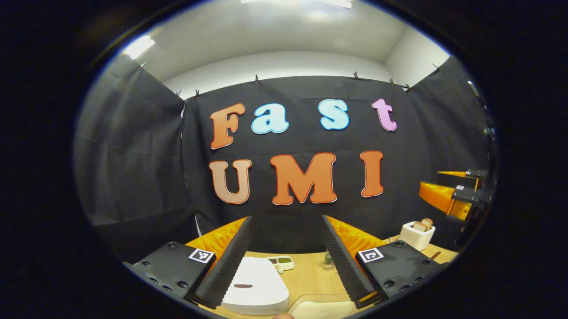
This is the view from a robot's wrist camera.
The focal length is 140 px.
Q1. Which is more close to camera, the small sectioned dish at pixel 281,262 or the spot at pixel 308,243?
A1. the small sectioned dish at pixel 281,262

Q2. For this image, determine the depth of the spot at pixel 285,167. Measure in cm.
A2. 75.6cm

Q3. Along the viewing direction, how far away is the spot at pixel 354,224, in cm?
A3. 65.0cm

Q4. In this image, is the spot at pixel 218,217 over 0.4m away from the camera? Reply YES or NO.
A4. YES

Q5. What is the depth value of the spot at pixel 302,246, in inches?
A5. 27.8in

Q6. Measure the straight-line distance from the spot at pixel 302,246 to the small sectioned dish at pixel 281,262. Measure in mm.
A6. 184mm

